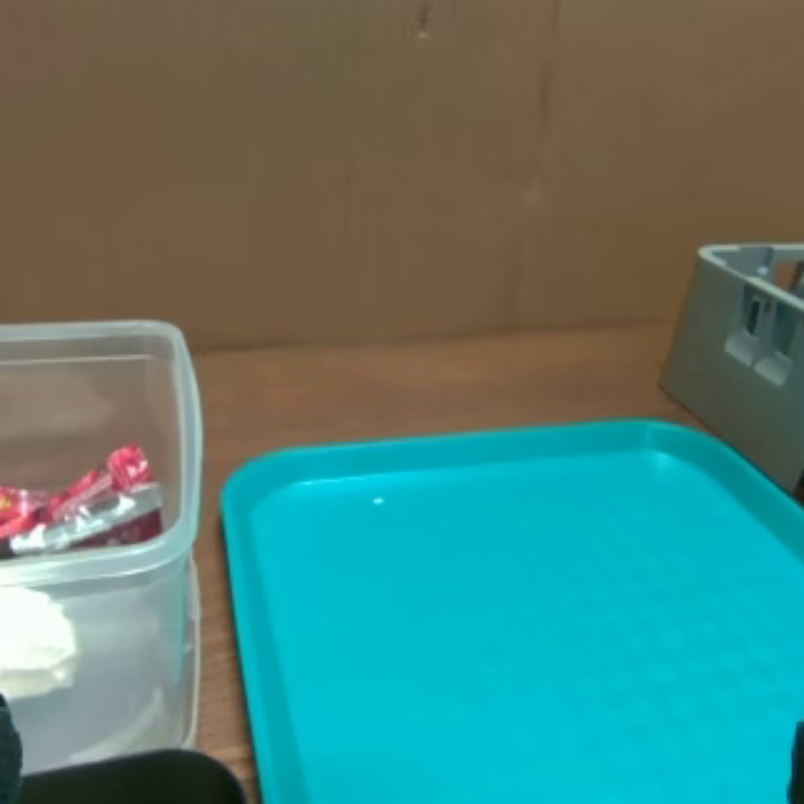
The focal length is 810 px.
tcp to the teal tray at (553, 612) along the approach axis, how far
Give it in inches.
Roughly 9.0 in.
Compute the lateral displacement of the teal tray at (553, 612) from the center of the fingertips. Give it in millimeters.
Probably 65 mm right.
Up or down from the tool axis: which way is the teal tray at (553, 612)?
You'd move down.
